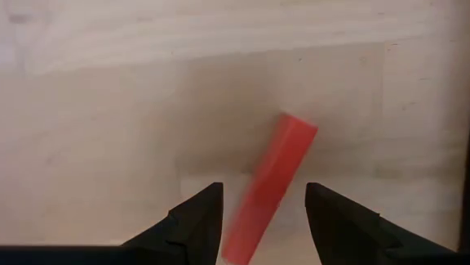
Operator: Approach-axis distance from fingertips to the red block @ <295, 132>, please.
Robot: 2.2cm
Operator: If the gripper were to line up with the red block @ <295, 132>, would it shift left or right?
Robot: right
